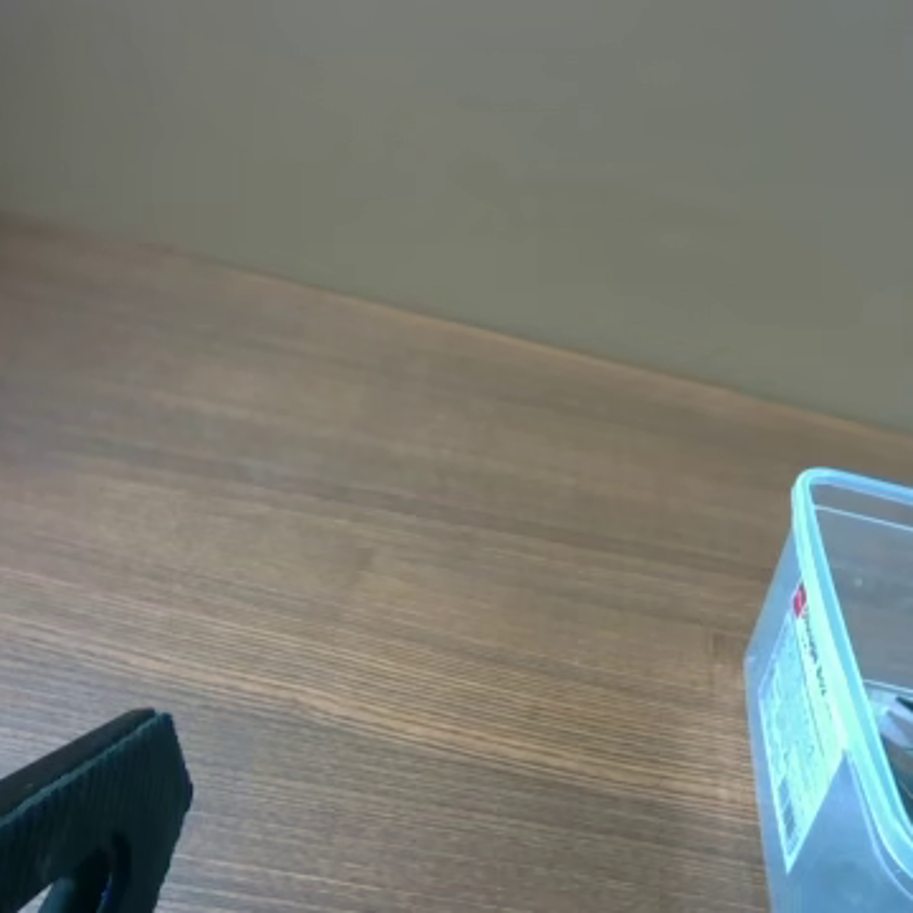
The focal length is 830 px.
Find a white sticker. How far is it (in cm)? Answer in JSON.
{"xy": [807, 736], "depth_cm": 25.2}
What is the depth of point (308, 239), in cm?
60.0
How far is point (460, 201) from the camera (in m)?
0.577
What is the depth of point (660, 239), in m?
0.577
